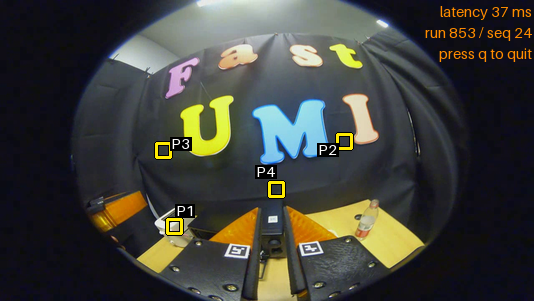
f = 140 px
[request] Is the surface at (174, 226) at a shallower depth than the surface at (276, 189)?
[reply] yes
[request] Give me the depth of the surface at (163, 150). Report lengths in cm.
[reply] The surface at (163, 150) sits about 56.9 cm away.
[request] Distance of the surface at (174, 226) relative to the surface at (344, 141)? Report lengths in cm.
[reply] Approximately 84.7 cm.
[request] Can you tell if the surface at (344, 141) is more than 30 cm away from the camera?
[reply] yes
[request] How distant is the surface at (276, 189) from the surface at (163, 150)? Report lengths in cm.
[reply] About 66.2 cm.
